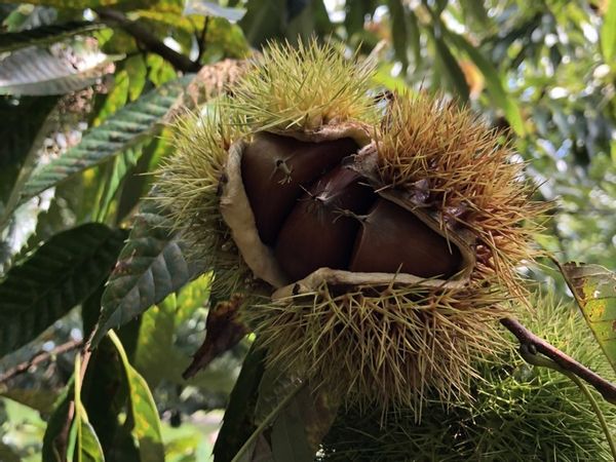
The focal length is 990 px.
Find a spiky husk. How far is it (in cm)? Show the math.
Position in the image: (410, 165)
Edge pixels: (240, 82), (474, 375)
Apparent size = sqrt((474 - 240)^2 + (375 - 82)^2) = 375 px
Physical size ≈ 9.7 cm
Depth = focal length * physical size / apparent size = 990 * 9.7 / 375 = 25.6 cm
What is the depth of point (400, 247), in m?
0.251
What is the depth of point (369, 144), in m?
0.263
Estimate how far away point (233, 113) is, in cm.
26.9
